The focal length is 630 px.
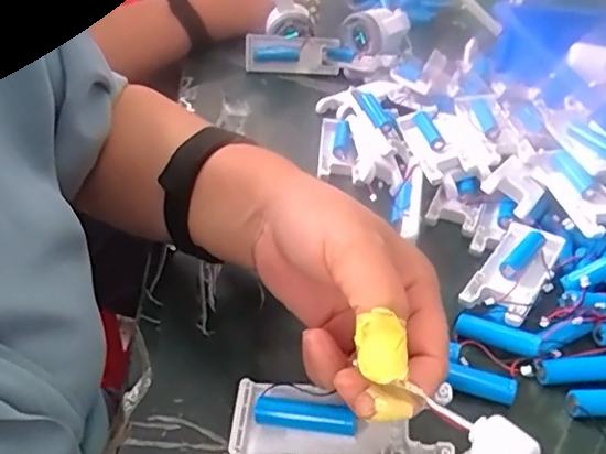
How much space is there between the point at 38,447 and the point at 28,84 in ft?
0.567

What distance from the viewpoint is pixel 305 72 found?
2.316 ft

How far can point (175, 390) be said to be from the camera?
0.342 meters

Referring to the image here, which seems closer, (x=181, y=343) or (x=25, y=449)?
(x=25, y=449)

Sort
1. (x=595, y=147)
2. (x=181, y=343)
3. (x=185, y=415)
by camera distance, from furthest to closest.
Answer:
1. (x=595, y=147)
2. (x=181, y=343)
3. (x=185, y=415)

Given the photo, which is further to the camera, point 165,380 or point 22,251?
point 165,380

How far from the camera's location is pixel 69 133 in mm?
350

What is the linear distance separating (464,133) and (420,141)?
38 mm

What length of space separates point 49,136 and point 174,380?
0.487 feet

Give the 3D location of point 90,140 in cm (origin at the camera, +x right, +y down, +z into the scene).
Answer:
(-12.3, -5.0, 36.5)

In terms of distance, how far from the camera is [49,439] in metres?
0.269

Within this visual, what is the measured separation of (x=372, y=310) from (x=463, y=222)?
0.870 feet

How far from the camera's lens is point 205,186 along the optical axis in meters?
0.345

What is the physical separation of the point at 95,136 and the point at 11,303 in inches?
5.37

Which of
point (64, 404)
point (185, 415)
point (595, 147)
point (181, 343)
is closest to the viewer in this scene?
point (64, 404)

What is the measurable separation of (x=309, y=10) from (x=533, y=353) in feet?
1.569

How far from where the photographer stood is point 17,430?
0.820 ft

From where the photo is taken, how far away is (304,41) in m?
0.705

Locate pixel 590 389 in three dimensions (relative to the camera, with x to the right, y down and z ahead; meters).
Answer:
(0.162, 0.092, 0.355)

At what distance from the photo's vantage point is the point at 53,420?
0.271 metres

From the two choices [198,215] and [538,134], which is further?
[538,134]

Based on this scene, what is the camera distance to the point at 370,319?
0.245 meters

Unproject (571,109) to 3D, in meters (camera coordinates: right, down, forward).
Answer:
(0.237, -0.104, 0.556)
